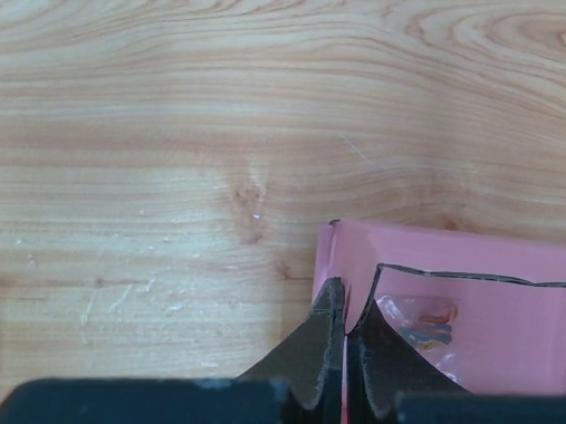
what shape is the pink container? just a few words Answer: rectangular, open box
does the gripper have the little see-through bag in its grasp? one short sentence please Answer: no, the gripper isn't holding the bag.
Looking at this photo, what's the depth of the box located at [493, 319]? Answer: Approximately 20.4 cm
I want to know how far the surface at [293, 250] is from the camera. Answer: Approximately 21.2 cm
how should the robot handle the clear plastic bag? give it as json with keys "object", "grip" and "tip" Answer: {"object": "clear plastic bag", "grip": "gentle pinch", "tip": "grab a loose fold of the plastic and lift slowly so it doesn't tear"}
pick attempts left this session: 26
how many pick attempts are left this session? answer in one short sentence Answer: there are 26 pick attempts left this session.
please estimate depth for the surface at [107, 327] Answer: Approximately 20.9 cm
